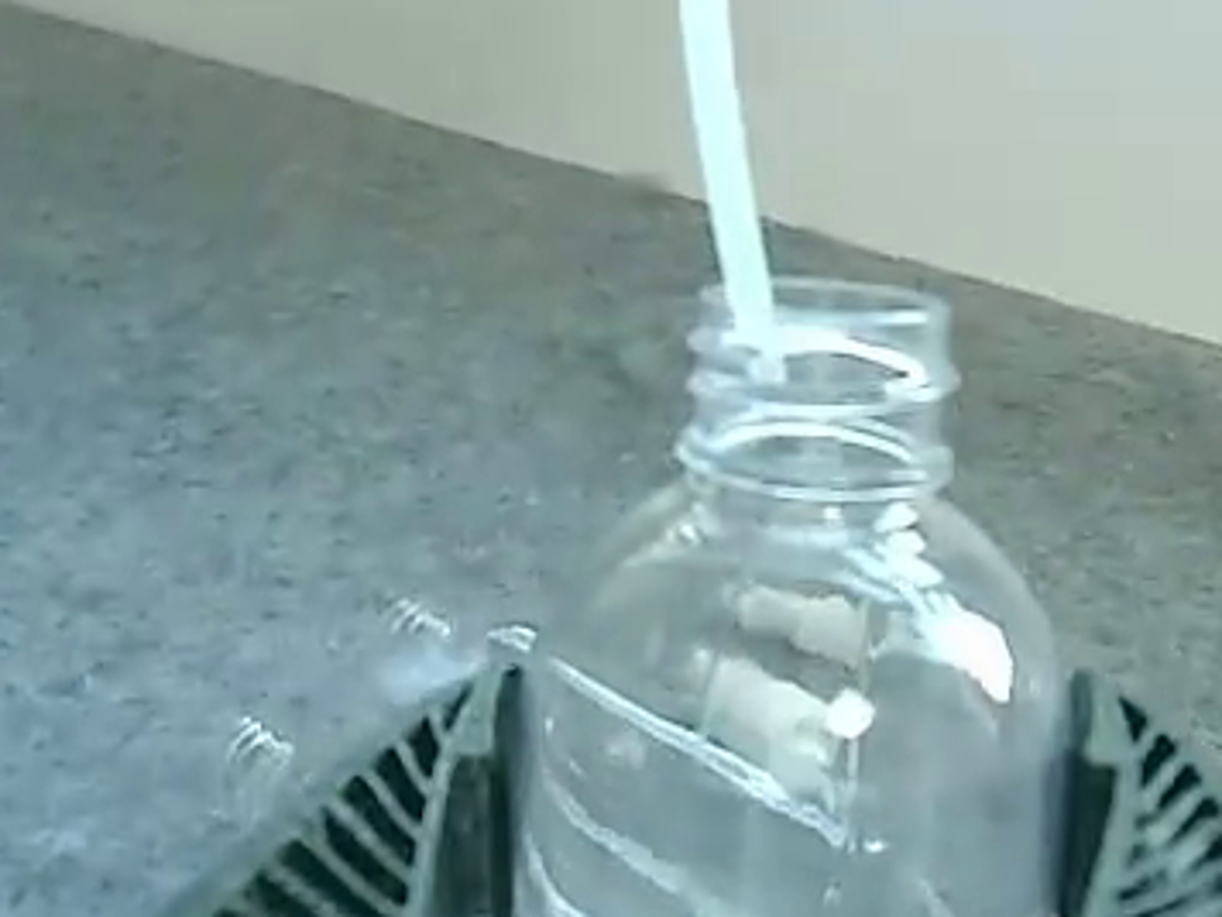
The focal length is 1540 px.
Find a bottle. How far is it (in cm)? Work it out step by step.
Position in the image: (798, 709)
Endpoints: (530, 754), (1055, 784)
Size in pixels = sqrt((1055 - 530)^2 + (784 - 754)^2) = 526 px
Physical size ≈ 4.2 cm
Depth = focal length * physical size / size in pixels = 1540 * 4.2 / 526 = 12.3 cm
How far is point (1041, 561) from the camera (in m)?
0.376
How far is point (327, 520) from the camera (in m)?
0.367
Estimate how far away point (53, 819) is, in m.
0.287
